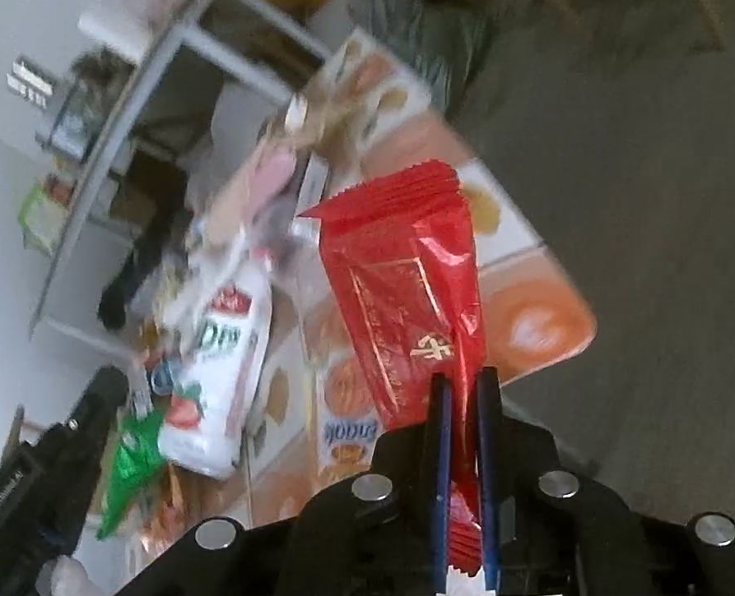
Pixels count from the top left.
Please compare the point at (293, 150) and the point at (237, 38) and say which is nearer to the camera.
A. the point at (237, 38)
B. the point at (293, 150)
B

Given the point at (134, 240) and the point at (373, 418), return the one closer to the camera.
A. the point at (134, 240)
B. the point at (373, 418)
B

Camera-to-point at (130, 238) range?
A. 2.03 meters
B. 1.41 meters
C. 2.94 meters
A

Given the point at (91, 276) and the point at (295, 80), return the one farther from the camera.
A. the point at (91, 276)
B. the point at (295, 80)
A

How far apart, point to point, are the point at (134, 240) and the point at (295, 80)?
A. 1.00 meters
B. 0.50 meters
C. 0.71 meters
A

Estimate the real-world distance between the point at (293, 150) and the point at (373, 418).
A. 0.44 meters
B. 1.27 meters
C. 0.75 meters
D. 0.26 meters
D

